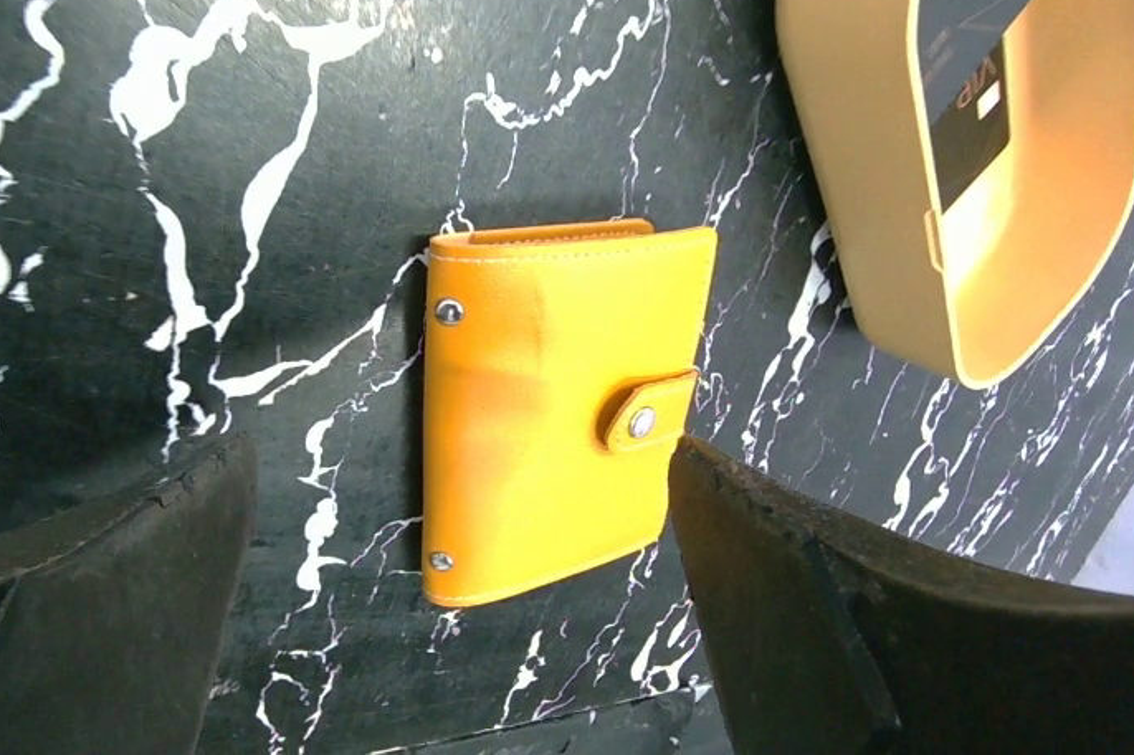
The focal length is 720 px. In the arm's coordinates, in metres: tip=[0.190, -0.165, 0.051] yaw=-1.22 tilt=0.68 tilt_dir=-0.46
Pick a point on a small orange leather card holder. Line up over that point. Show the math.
Small orange leather card holder: pixel (564, 304)
Spot straight below the gripper: (384, 380)
Offset right in the image ≈ 0.039 m
Offset up in the image ≈ 0.020 m
Image right, in the arm's axes = (cos(yaw), sin(yaw)) = (cos(-1.22), sin(-1.22)) = (0.344, -0.939)
Image up, in the arm's axes = (-sin(yaw), cos(yaw)) = (0.939, 0.344)
Move = offset right · image right + offset up · image up = 0.039 · (0.344, -0.939) + 0.020 · (0.939, 0.344) = (0.032, -0.030) m
Target = tip + move = (0.190, -0.165) + (0.032, -0.030) = (0.222, -0.195) m
Length of the move = √(0.032² + (-0.030)²) = 0.044 m
Lined up to begin with (within 0.02 m)? 0.044 ≥ 0.02, so no
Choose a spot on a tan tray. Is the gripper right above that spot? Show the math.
Tan tray: pixel (967, 276)
Spot straight below the gripper: (384, 380)
Offset right in the image ≈ 0.246 m
Offset up in the image ≈ -0.007 m (measured in the arm's xy plane; from this camera angle, the point appears above the landing spot)
Image right, in the arm's axes = (cos(yaw), sin(yaw)) = (cos(-1.22), sin(-1.22)) = (0.344, -0.939)
Image up, in the arm's axes = (-sin(yaw), cos(yaw)) = (0.939, 0.344)
Move = offset right · image right + offset up · image up = 0.246 · (0.344, -0.939) + (-0.007) · (0.939, 0.344) = (0.078, -0.233) m
Target = tip + move = (0.190, -0.165) + (0.078, -0.233) = (0.268, -0.398) m
Length of the move = √(0.078² + (-0.233)²) = 0.246 m
Lined up (within 0.02 m)? 0.246 ≥ 0.02, so no
